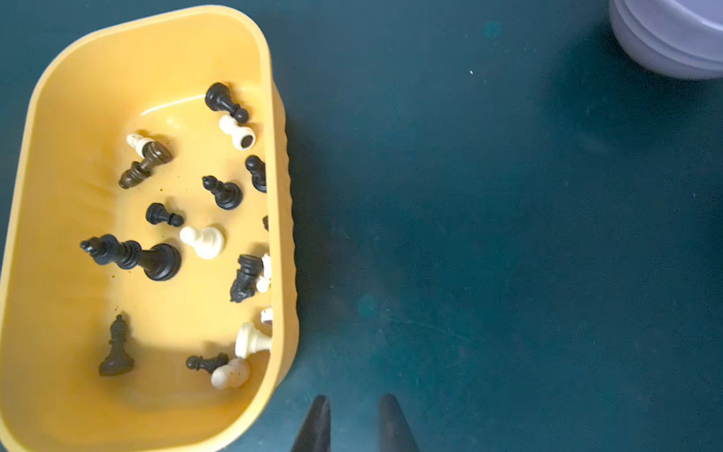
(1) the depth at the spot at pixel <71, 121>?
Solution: I'd say 226mm.
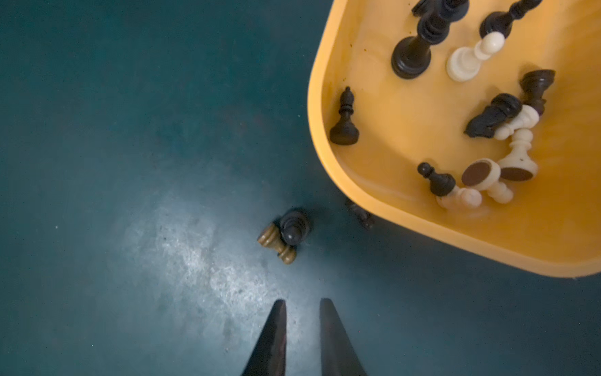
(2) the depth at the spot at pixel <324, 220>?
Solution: I'd say 169mm.
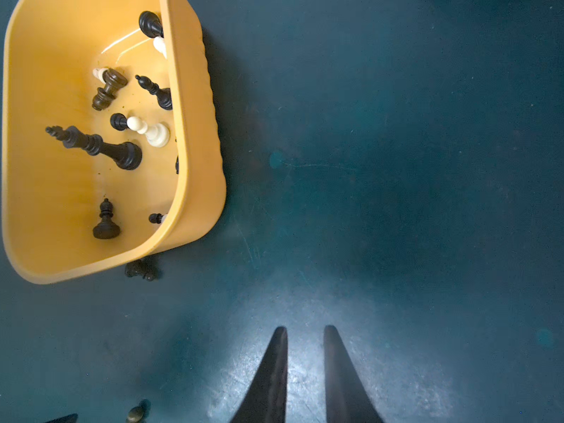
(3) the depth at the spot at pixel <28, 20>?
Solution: I'd say 227mm.
